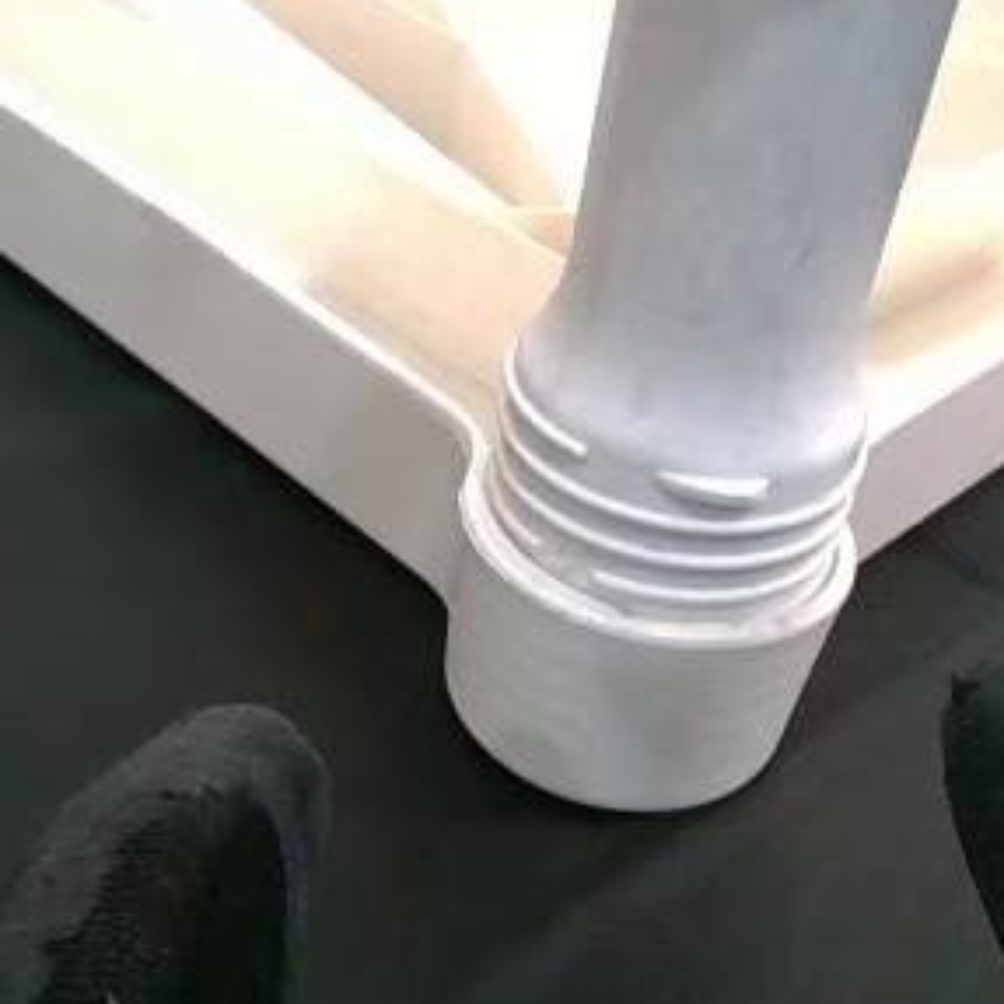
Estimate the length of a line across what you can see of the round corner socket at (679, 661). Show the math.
True size ≈ 4.9 cm
Opposite edges: (448, 624), (807, 683)
Apparent size = sqrt((807 - 448)^2 + (683 - 624)^2) = 364 px
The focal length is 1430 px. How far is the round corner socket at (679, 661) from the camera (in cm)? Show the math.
Distance = focal length * true size / apparent size = 1430 * 4.9 / 364 = 19.3 cm
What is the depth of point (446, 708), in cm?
21.0
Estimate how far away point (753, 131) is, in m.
0.142
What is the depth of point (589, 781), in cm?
19.3
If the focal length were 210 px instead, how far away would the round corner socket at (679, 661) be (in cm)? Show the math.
Distance = focal length * true size / apparent size = 210 * 4.9 / 364 = 2.8 cm
